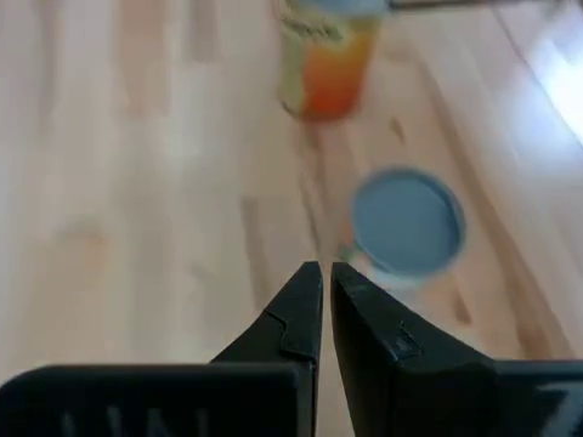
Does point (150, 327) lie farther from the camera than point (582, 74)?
No.
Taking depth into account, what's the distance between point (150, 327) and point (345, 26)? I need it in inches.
Roughly 8.1in.
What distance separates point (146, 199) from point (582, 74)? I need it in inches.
Roughly 15.1in.
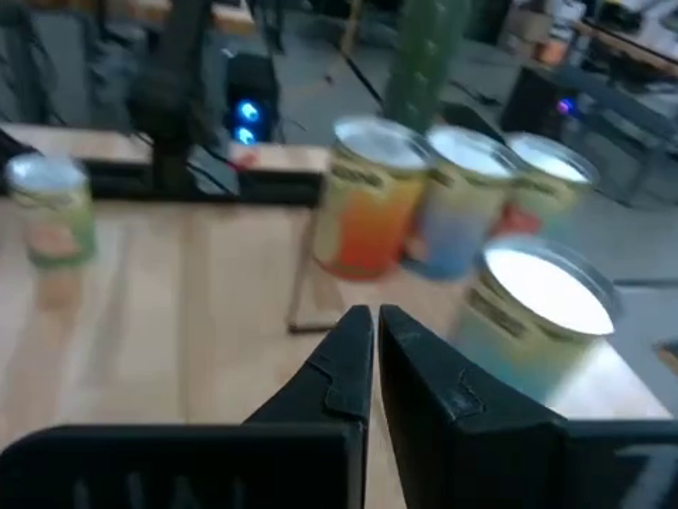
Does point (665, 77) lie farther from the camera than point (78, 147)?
Yes.
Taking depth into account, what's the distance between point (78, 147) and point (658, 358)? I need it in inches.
Roughly 80.7in.
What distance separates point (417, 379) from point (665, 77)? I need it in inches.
Roughly 155.5in.
